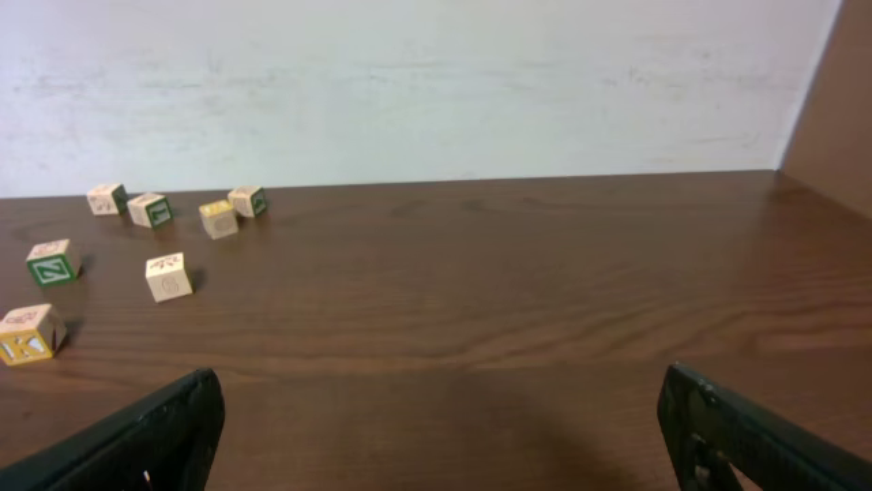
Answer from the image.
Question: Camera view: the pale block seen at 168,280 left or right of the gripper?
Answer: Left

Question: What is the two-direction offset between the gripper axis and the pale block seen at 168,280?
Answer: Left 231 mm; down 116 mm

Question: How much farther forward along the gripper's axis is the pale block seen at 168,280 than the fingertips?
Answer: 260 mm

